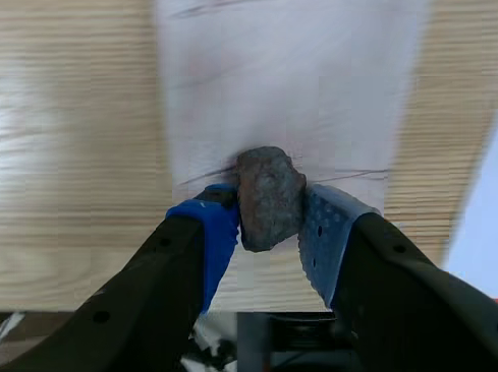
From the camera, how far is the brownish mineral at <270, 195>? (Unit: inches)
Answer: 5.1 inches
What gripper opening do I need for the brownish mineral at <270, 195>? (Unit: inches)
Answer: 0.9 inches
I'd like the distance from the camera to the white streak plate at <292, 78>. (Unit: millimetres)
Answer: 101 millimetres
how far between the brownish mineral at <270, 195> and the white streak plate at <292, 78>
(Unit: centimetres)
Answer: 4.1 centimetres
